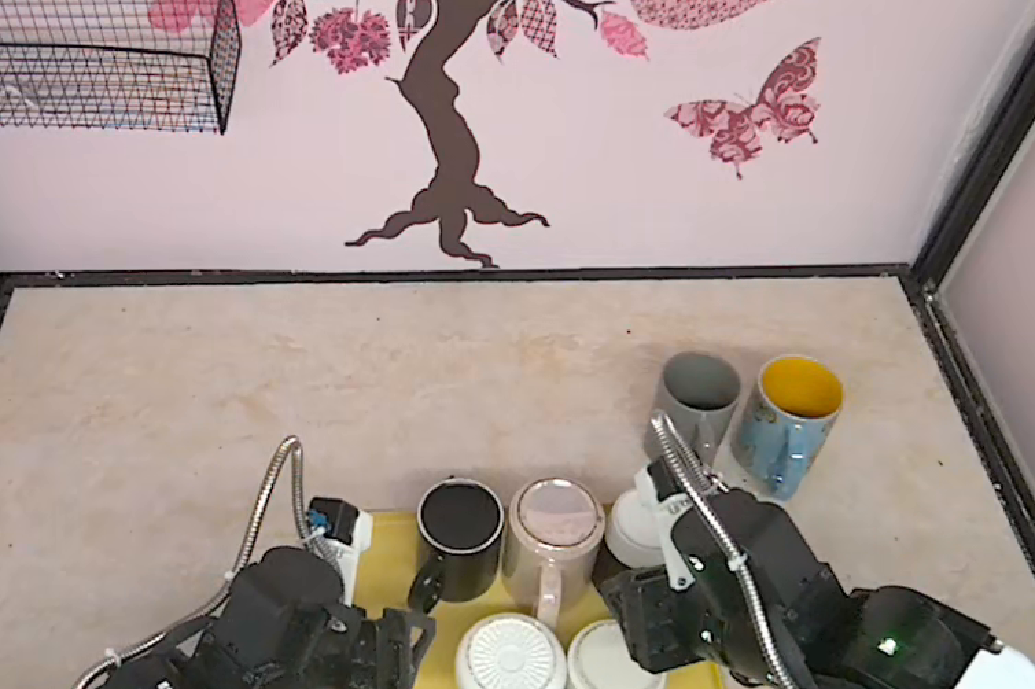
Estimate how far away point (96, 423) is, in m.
1.10
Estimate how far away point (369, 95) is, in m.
1.10
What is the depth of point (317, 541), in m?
0.70
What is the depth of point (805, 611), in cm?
57.5
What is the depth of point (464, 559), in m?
0.91
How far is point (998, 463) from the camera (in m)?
1.11
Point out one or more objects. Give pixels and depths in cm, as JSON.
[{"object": "pink beige mug", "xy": [551, 549], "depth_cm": 87.4}, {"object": "white ribbed mug", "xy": [511, 673], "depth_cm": 82.2}]
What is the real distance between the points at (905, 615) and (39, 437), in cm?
87.1
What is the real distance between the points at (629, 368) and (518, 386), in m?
0.13
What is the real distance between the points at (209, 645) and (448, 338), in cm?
61.6
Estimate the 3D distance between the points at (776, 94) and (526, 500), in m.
0.57
